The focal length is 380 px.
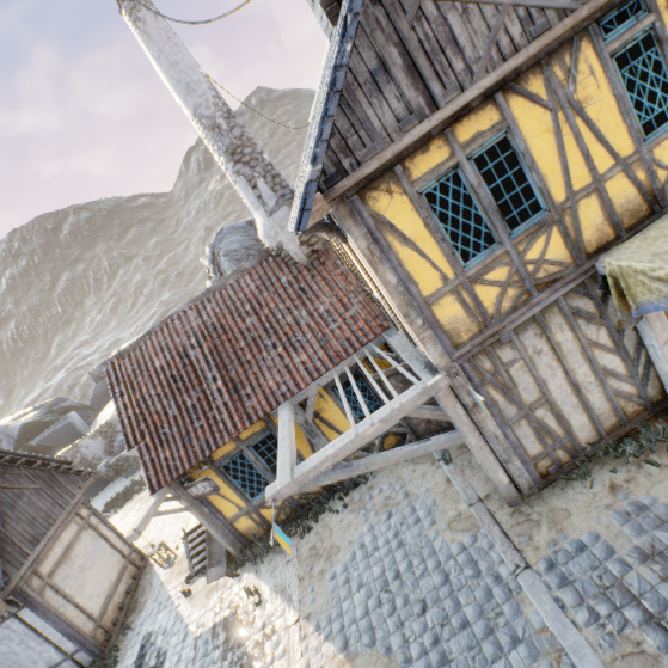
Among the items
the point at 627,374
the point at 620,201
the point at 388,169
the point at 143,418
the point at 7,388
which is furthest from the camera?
the point at 7,388

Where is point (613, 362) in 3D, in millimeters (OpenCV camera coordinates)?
(4460, 440, 6228)

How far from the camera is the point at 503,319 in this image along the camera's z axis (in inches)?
224

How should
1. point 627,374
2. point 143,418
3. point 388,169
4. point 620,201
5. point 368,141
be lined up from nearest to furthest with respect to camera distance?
point 368,141 → point 388,169 → point 620,201 → point 627,374 → point 143,418

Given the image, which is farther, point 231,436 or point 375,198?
point 231,436

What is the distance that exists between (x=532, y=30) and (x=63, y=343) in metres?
91.6

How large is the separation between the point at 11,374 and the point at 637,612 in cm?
9762

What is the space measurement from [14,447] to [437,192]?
2972 centimetres

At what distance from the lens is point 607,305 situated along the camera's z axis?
19.3ft

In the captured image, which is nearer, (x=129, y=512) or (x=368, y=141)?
(x=368, y=141)

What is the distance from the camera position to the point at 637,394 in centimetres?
646

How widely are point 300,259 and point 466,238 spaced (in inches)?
198

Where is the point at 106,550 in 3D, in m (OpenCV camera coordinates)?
(-6.78, 6.42, 11.59)

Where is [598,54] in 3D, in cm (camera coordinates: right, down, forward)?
(343, -365, 488)

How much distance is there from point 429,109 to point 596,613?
6.58 m

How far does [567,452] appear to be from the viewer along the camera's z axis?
6590 mm

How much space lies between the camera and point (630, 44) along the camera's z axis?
4.90 metres

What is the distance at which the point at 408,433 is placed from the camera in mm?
9596

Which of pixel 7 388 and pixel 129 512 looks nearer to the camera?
pixel 129 512

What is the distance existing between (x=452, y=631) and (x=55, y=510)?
10.9m

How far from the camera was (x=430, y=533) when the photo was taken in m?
7.30

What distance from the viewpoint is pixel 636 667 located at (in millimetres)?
4457

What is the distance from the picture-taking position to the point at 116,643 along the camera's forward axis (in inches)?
399
